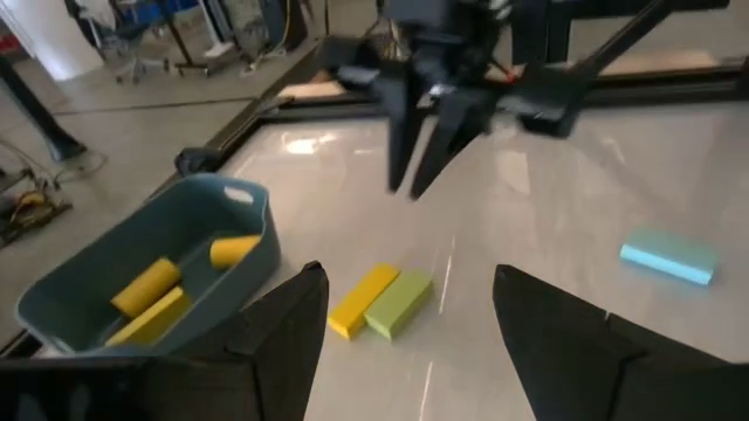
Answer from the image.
Query: What move, in centimetres along the camera axes (x right, y down, z forward), would bring the gripper's fingertips exactly to the yellow bar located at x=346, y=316?
Result: (-3.7, 6.9, 21.5)
